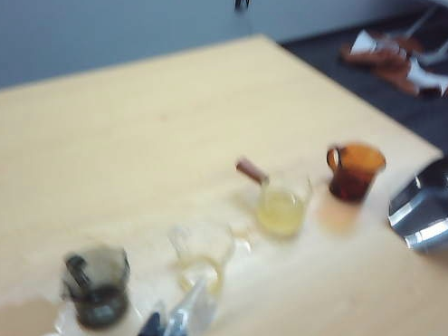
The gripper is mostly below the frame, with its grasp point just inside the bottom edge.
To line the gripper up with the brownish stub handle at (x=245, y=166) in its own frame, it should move 6 cm right and 17 cm down.
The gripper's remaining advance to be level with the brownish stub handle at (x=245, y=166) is 39 cm.
